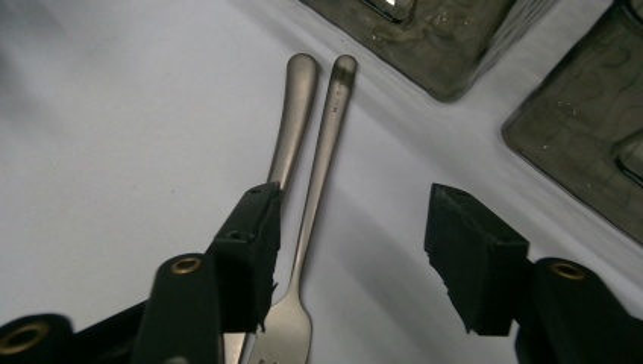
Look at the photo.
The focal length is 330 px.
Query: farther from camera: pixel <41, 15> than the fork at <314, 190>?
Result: yes
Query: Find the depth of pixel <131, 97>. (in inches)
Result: The camera is 7.5in from pixel <131, 97>.
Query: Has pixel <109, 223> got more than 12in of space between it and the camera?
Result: no
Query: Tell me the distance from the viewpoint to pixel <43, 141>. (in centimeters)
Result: That's 18.6cm.
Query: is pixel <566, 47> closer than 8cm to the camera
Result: no
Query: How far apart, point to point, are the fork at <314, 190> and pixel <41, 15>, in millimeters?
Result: I'd say 226mm.
